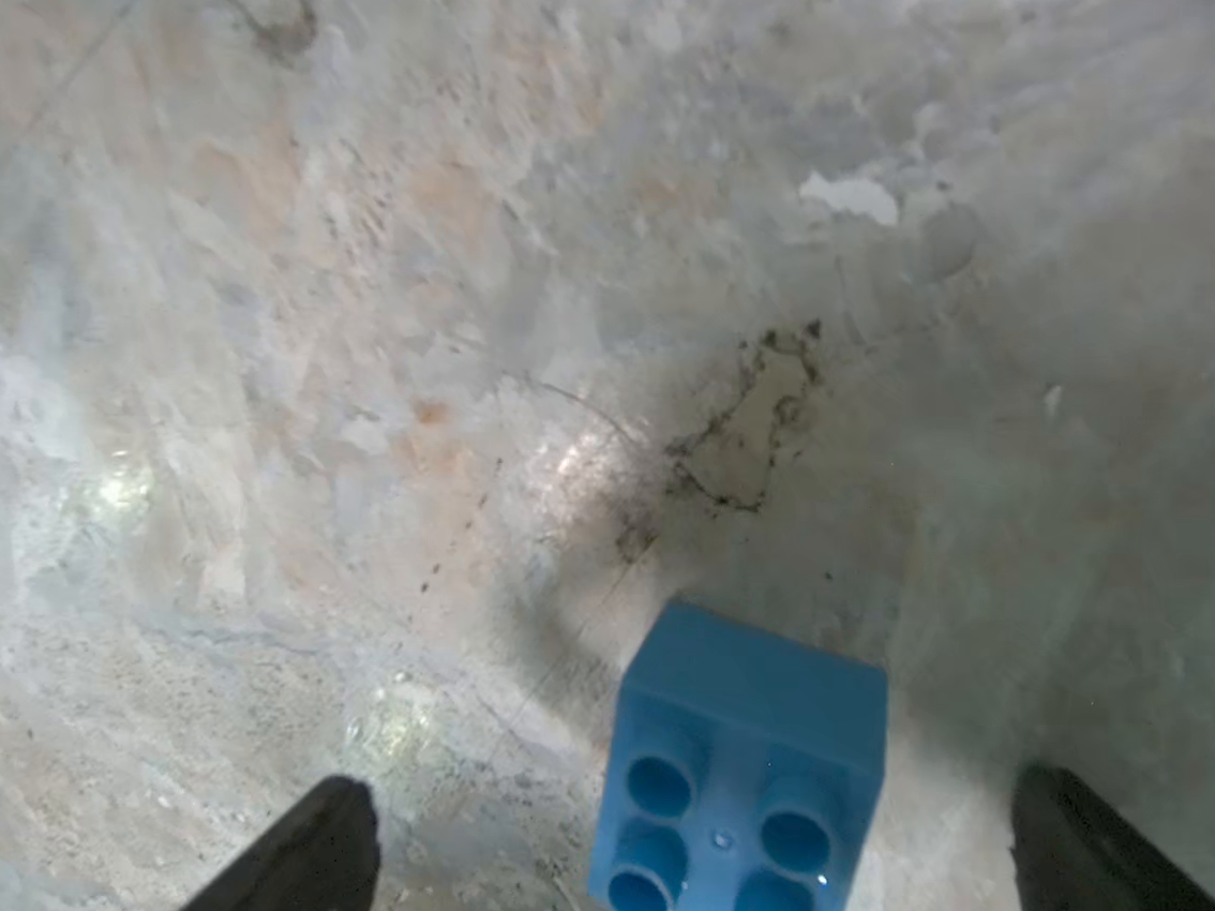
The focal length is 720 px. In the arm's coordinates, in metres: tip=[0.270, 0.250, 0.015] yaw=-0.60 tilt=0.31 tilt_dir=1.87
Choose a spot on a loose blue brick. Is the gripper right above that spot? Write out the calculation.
Loose blue brick: at (758, 688)
Spot straight below the gripper: (684, 812)
Error right in the image ~ 0.008 m
Error up in the image ~ 0.018 m
Image right, in the arm's axes = (cos(yaw), sin(yaw)) = (cos(-0.60), sin(-0.60)) = (0.825, -0.565)
Image up, in the arm's axes = (-sin(yaw), cos(yaw)) = (0.565, 0.825)
Move = error right * image right + error up * image up = 0.008 * (0.825, -0.565) + 0.018 * (0.565, 0.825) = (0.017, 0.010) m
Goal = tip + move = (0.270, 0.250) + (0.017, 0.010) = (0.287, 0.260) m
Distance to move = sqrt(0.017**2 + 0.010**2) = 0.01972 m
Lined up (within 0.02 m)? 0.01972 < 0.02, so yes
